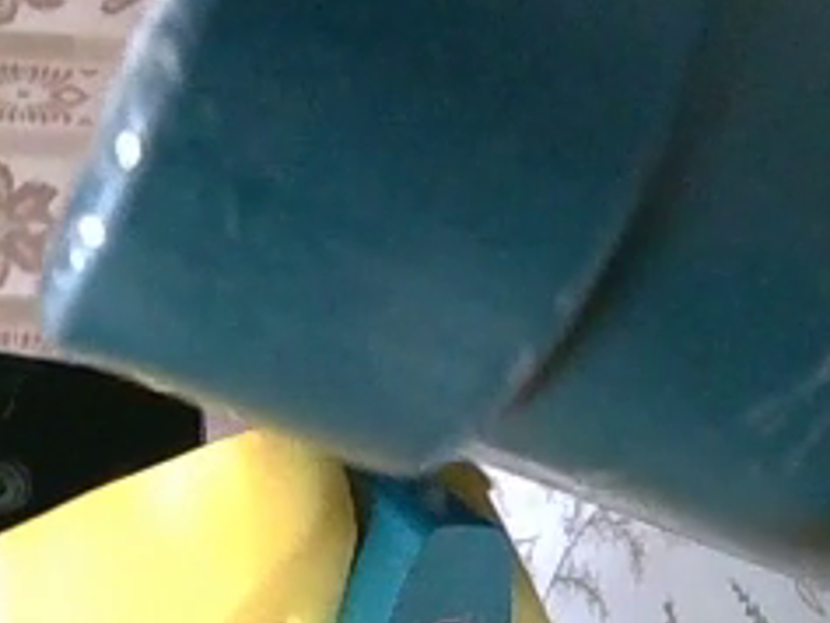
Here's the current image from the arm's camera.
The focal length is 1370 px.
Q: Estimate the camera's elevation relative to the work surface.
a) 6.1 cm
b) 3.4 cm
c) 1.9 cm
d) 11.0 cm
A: d) 11.0 cm
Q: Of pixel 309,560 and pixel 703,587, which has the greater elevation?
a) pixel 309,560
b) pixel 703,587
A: a) pixel 309,560
